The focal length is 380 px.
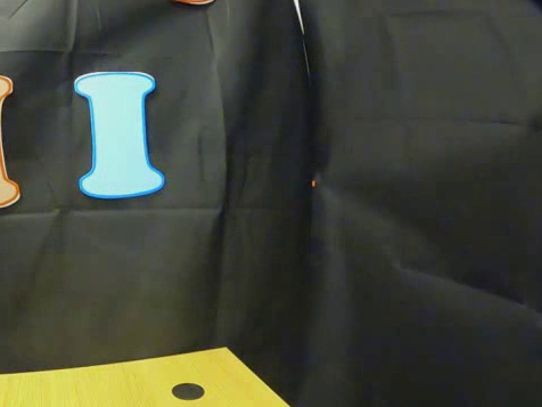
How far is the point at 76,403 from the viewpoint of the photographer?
44.2cm

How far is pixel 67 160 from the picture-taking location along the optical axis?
0.630 m

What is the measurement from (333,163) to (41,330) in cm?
81.8

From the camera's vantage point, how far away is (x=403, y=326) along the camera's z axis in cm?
80.5

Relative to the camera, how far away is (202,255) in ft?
2.504

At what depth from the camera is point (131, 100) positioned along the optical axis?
27.99 inches

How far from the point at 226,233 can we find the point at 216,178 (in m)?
0.133

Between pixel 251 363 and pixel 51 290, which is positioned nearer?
pixel 51 290

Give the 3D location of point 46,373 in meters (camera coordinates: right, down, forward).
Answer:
(-0.401, 0.343, 0.525)

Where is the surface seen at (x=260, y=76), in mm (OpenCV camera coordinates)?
(4, -360, 908)

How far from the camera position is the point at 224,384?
22.94 inches

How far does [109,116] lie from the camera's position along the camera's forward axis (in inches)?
26.87

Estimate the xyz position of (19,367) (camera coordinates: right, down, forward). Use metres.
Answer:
(-0.472, 0.344, 0.532)

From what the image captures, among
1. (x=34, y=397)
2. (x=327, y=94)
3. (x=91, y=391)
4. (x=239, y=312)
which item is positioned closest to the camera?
(x=34, y=397)

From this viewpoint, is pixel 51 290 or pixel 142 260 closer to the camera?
pixel 51 290

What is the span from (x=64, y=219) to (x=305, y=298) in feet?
2.074

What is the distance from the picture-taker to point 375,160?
3.006 ft

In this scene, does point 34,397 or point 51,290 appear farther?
point 51,290

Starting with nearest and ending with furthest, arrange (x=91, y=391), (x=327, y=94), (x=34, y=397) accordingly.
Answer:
(x=34, y=397), (x=91, y=391), (x=327, y=94)

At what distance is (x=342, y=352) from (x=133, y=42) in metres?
0.950

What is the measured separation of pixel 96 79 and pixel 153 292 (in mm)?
510

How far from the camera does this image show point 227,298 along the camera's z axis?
0.798 metres

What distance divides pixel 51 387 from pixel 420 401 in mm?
808
